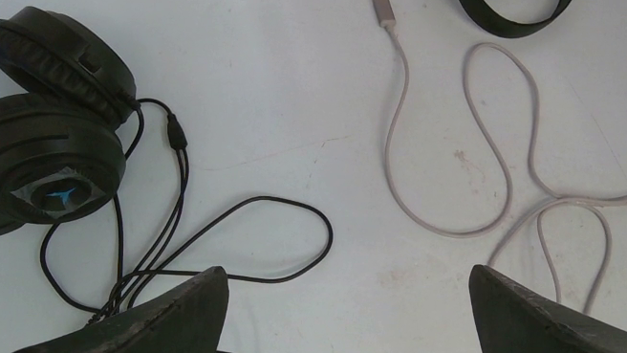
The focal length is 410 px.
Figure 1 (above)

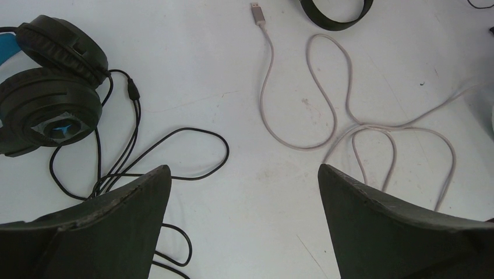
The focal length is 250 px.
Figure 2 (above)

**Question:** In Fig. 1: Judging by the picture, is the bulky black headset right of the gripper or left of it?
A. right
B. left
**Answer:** B. left

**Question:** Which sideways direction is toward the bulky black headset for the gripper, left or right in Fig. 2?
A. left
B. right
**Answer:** A. left

